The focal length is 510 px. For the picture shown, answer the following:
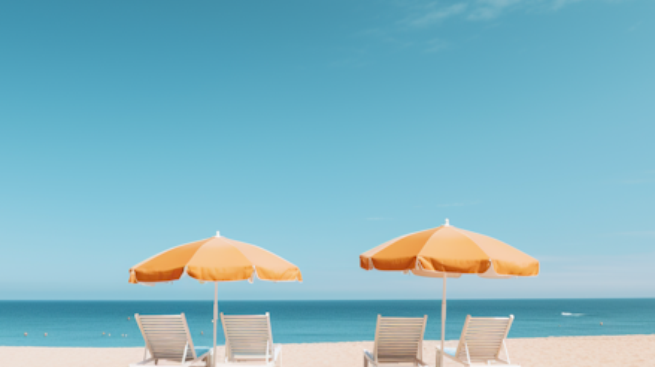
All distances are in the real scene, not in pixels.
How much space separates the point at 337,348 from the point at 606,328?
3931cm

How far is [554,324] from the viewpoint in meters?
48.3

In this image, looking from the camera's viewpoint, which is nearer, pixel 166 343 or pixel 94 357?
pixel 166 343

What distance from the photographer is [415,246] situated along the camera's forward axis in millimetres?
6174

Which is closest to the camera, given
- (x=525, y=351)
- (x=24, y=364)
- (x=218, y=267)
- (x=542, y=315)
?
(x=218, y=267)

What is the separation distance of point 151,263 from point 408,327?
3.31m

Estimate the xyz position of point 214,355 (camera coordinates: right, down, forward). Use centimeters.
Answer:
(-156, 238, 701)

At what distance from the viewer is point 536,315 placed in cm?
6655

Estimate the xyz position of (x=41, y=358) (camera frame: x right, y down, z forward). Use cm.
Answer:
(-522, 321, 918)

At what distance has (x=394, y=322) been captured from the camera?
627 centimetres

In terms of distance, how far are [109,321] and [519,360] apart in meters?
55.8

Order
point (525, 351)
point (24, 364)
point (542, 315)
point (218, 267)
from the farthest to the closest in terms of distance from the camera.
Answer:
point (542, 315), point (525, 351), point (24, 364), point (218, 267)

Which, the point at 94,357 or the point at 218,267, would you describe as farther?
the point at 94,357

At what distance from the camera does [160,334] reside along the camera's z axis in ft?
21.5

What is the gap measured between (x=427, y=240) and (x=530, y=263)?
4.08 feet

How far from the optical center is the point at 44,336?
3726cm

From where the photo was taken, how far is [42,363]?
28.0ft

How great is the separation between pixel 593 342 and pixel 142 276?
34.5ft

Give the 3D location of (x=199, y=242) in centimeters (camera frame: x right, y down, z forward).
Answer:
(-172, 80, 685)

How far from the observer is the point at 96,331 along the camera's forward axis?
136 ft

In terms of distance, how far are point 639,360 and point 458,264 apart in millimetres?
5125

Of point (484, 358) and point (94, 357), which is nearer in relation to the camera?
point (484, 358)

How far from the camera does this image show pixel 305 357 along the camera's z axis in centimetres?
950
